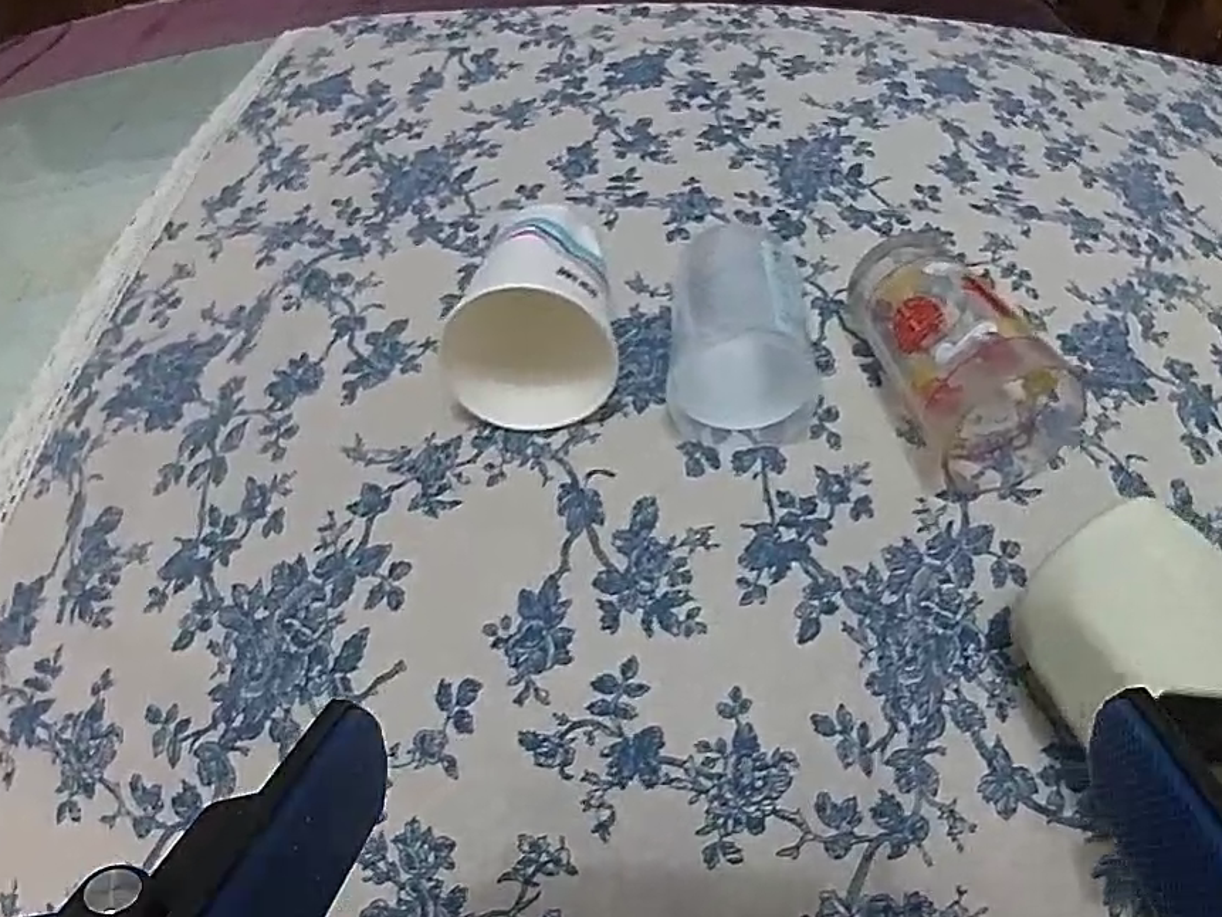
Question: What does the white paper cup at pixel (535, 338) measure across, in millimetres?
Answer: approx. 65 millimeters

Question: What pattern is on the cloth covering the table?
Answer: Blue flowers and leaves

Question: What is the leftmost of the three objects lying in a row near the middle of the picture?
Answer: It is a white paper cup lying on its side.

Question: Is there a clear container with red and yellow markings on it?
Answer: Yes, a clear container with red and yellow markings is lying on the right side.

